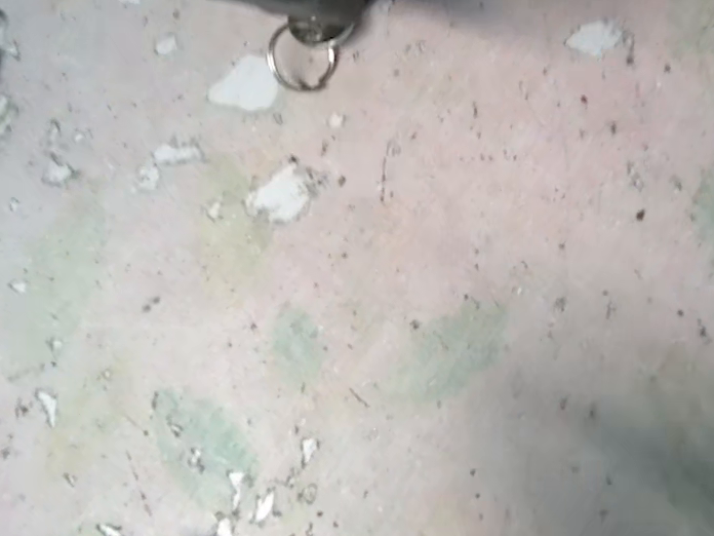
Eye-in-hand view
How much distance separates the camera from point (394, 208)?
It's 185 mm away.
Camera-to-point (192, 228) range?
About 205 mm from the camera.
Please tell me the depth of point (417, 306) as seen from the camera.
Approximately 177 mm.
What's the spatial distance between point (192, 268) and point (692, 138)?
137 mm or so.
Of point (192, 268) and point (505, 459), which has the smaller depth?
Point (505, 459) is closer to the camera.
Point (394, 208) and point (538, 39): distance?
My estimate is 59 mm.
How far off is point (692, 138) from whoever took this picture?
Looks like 160 mm.
